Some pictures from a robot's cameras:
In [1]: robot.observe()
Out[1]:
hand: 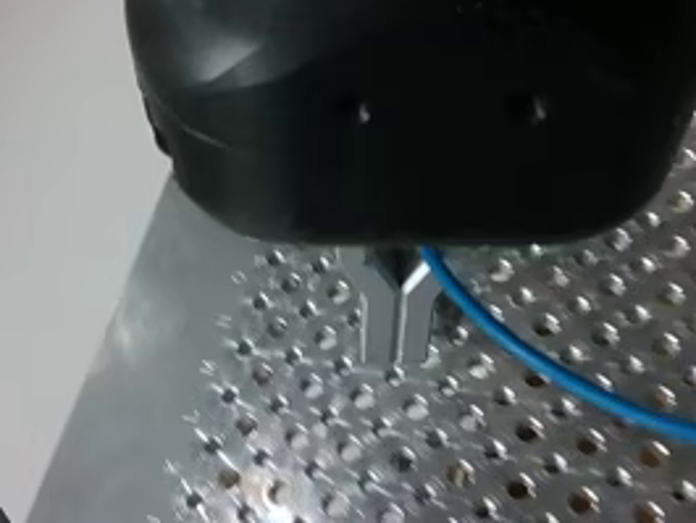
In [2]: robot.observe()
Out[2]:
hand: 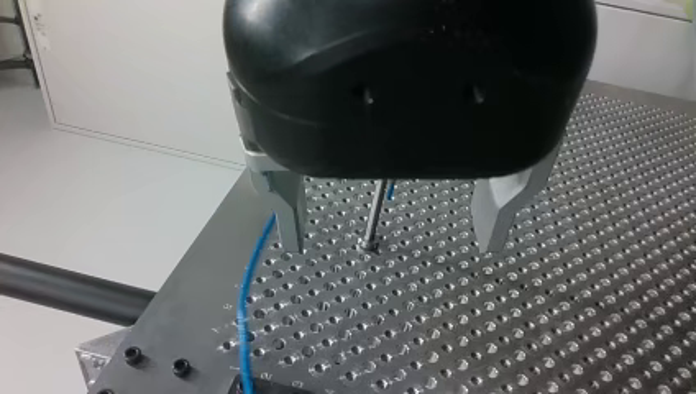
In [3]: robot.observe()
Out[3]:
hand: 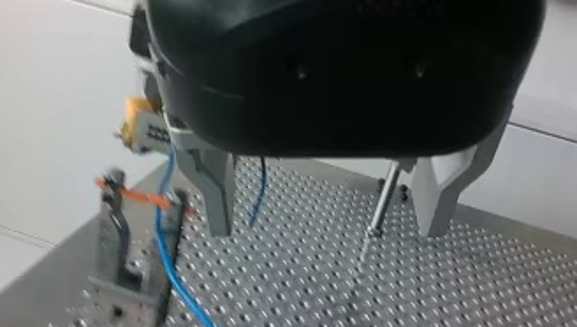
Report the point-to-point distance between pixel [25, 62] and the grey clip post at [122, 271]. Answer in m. 1.31 m
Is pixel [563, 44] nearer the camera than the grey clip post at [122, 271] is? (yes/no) no
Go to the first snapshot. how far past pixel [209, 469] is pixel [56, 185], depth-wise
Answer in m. 1.00 m
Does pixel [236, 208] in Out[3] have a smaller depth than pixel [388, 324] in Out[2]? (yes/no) no
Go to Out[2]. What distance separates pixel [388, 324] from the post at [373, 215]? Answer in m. 0.09 m
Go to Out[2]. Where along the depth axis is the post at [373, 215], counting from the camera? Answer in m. 0.40 m
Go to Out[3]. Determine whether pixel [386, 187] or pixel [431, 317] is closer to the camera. pixel [431, 317]
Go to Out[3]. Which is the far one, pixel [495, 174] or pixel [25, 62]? pixel [25, 62]
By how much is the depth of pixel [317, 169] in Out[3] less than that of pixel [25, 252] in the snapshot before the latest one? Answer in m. 0.60 m
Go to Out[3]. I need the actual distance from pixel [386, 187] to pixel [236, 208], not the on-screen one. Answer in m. 0.16 m
